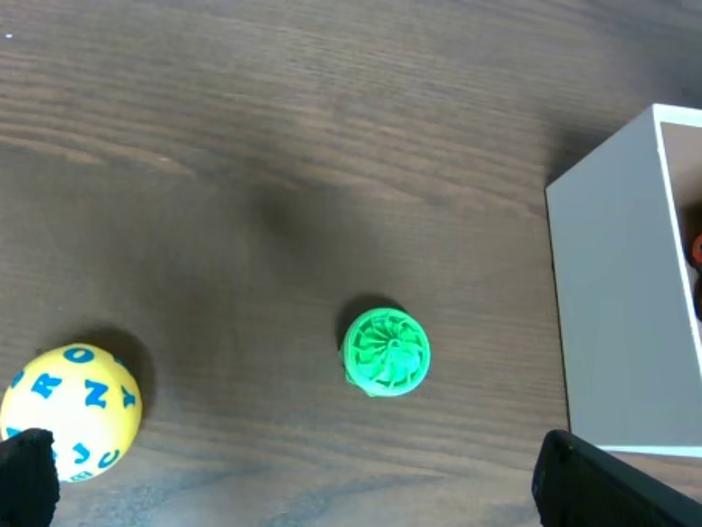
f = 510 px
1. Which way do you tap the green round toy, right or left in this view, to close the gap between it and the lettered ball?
left
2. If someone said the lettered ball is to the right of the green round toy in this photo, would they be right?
no
